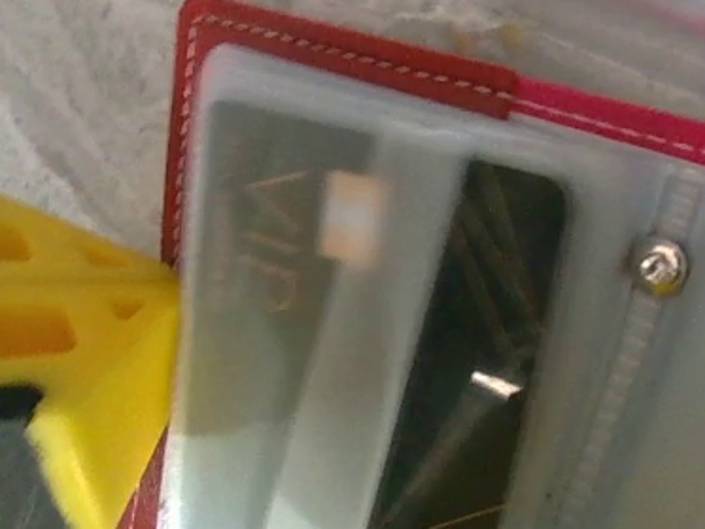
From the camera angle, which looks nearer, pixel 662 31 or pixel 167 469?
pixel 662 31

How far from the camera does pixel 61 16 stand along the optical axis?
14.7cm

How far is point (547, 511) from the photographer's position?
0.091m

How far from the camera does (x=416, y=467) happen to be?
98 mm

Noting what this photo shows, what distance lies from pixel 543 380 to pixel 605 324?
0.034 feet

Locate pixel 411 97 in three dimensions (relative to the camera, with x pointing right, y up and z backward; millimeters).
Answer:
(8, 22, -99)

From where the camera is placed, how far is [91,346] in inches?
4.09

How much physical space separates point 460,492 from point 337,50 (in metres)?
0.064

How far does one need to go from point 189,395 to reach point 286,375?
0.022 m

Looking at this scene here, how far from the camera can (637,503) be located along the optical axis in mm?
87

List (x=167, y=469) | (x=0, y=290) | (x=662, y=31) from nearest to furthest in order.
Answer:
(x=662, y=31) < (x=0, y=290) < (x=167, y=469)

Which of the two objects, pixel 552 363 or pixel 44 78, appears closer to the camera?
pixel 552 363

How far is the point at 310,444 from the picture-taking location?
10.9cm

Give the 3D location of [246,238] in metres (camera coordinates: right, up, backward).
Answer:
(-0.015, 0.004, -0.113)

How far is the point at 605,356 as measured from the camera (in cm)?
8.7

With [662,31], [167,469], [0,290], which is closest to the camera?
[662,31]

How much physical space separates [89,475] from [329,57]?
0.218 feet

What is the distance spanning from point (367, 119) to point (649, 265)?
0.133 feet

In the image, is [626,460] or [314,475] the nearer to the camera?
[626,460]

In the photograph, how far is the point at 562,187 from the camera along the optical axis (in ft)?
0.280

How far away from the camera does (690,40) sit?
79 mm

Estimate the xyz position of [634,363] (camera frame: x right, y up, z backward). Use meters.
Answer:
(0.034, -0.012, -0.086)

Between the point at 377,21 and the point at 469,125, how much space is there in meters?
0.024
